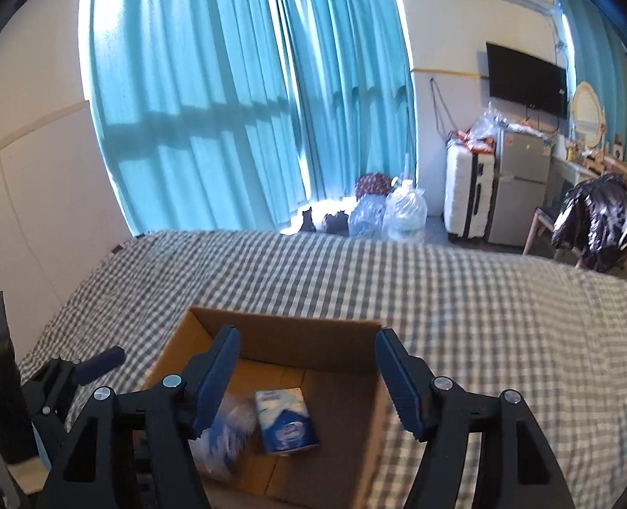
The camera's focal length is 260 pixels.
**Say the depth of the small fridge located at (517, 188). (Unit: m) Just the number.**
1.222

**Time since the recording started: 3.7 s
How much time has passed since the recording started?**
3.7 s

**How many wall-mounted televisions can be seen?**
One

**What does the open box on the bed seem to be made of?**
Cardboard

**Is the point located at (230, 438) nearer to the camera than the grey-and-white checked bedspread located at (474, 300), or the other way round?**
point located at (230, 438)

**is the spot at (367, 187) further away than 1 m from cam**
yes

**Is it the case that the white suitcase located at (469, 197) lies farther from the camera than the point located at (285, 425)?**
yes

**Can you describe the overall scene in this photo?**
Black gripper fingers reach over an open box holding a couple of packaged items, on a bed with a checked cover. Behind the bed are bright blue curtains, some plastic bags or bottles on the floor, and a corner with luggage and a small fridge. A dark screen hangs on the wall, with a mirror and a cluttered table at the right.

